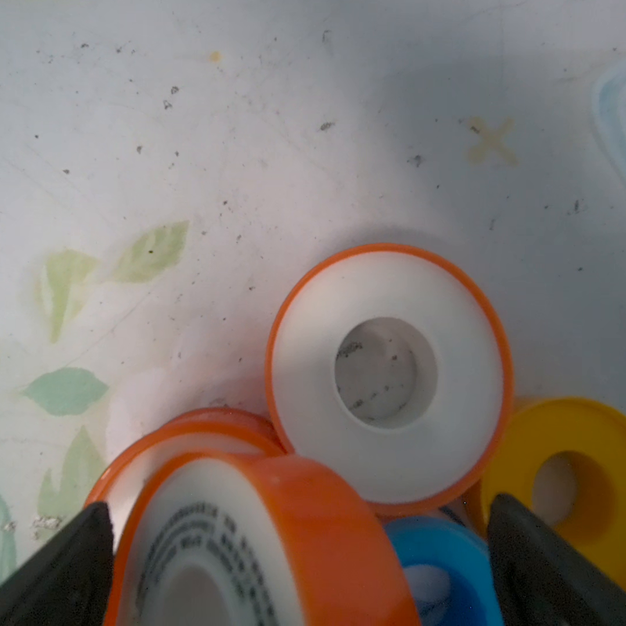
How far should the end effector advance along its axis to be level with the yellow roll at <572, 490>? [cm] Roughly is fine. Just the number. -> 3
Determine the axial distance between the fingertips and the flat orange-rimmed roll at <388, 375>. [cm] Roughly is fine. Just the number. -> 5
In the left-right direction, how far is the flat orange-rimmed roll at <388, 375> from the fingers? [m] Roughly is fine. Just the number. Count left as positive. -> -0.04
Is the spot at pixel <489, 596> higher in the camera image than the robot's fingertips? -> no
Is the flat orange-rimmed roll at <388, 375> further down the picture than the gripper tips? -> no
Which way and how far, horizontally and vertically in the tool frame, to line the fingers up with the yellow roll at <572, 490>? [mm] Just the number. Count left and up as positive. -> (-97, -30)
